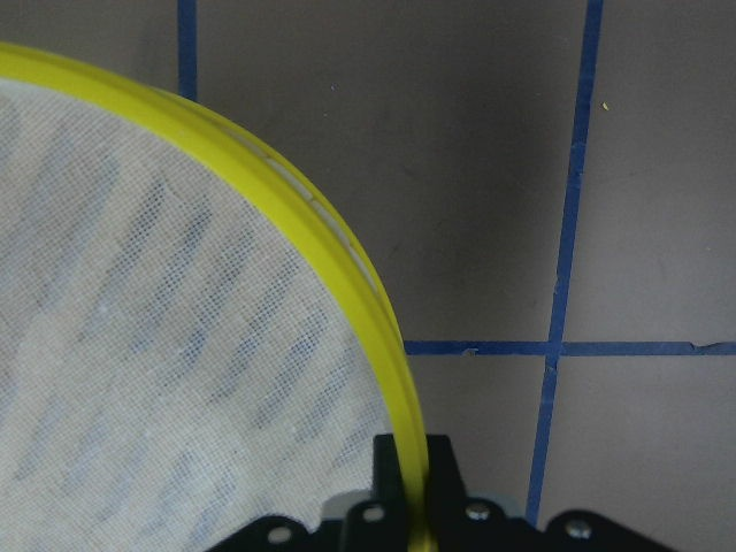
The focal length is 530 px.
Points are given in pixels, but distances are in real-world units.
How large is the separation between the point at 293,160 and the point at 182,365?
0.183m

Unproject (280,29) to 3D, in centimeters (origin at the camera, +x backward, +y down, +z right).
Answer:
(-30.1, -13.9, -5.1)

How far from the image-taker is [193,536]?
0.171 meters

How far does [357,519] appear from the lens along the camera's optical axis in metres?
0.112

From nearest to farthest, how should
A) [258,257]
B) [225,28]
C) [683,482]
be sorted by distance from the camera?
[258,257] → [225,28] → [683,482]

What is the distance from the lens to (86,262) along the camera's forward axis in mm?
155

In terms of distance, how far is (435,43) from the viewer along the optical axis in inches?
12.32

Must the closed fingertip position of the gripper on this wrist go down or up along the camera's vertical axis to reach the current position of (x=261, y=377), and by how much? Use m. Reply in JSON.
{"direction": "up", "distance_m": 0.027}

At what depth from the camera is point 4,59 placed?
107 millimetres

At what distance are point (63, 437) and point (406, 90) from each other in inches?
9.79

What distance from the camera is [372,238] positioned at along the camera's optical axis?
1.097ft

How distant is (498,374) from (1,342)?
0.289 m

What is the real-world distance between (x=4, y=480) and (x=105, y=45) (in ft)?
0.750

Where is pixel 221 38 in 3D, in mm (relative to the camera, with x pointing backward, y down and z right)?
(-298, -133, -83)

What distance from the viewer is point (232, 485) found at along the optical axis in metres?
0.168

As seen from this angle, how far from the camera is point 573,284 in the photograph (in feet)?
1.173

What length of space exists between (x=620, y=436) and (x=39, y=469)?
0.365 meters

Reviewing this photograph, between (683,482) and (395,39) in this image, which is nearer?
(395,39)

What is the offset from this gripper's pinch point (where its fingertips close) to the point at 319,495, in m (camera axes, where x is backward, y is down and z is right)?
(-0.002, 0.009, -0.027)

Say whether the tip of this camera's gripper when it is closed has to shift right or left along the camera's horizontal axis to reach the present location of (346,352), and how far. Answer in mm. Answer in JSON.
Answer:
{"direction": "left", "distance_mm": 18}

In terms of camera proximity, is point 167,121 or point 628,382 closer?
point 167,121

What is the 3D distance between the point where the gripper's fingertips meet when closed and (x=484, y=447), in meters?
0.236

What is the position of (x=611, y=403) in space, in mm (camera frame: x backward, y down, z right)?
(-381, 91, 172)

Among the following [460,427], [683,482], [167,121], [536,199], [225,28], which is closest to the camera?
[167,121]

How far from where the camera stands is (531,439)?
38.0 centimetres

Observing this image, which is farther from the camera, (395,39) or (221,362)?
(395,39)

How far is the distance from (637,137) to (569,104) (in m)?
0.051
